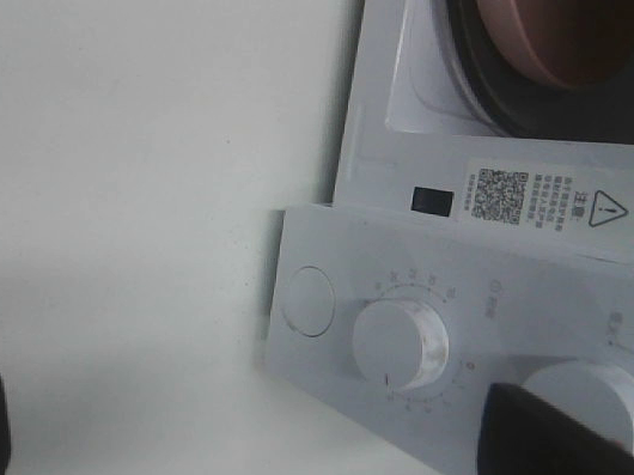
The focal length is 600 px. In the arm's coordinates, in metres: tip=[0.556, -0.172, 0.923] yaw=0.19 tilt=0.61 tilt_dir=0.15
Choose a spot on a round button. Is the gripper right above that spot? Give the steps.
Round button: pixel (308, 302)
Going straight down, the gripper lands at: (14, 216)
Error right in the image ≈ 0.126 m
Error up in the image ≈ -0.056 m
Image right, in the arm's axes = (cos(yaw), sin(yaw)) = (cos(0.19), sin(0.19)) = (0.982, 0.189)
Image up, in the arm's axes = (-sin(yaw), cos(yaw)) = (-0.189, 0.982)
Move = error right × image right + error up × image up = 0.126 × (0.982, 0.189) + (-0.056) × (-0.189, 0.982) = (0.134, -0.031) m
Target = tip + move = (0.556, -0.172) + (0.134, -0.031) = (0.690, -0.203) m
Distance to move = √(0.134² + (-0.031)²) = 0.138 m
Lined up (within 0.02 m)? 0.138 ≥ 0.02, so no
